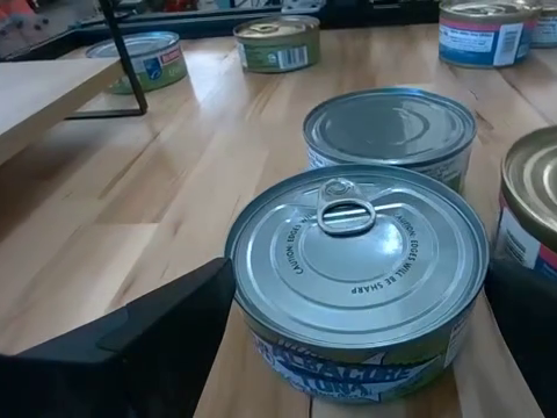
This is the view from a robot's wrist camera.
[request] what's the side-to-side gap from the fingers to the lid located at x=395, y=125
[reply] 20mm to the right
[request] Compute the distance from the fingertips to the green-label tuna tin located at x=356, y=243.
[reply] Approx. 11mm
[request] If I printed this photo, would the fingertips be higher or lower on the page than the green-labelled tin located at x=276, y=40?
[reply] Lower
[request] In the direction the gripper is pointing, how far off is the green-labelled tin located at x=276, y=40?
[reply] Approx. 268mm
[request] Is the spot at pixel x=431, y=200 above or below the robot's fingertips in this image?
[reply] Above
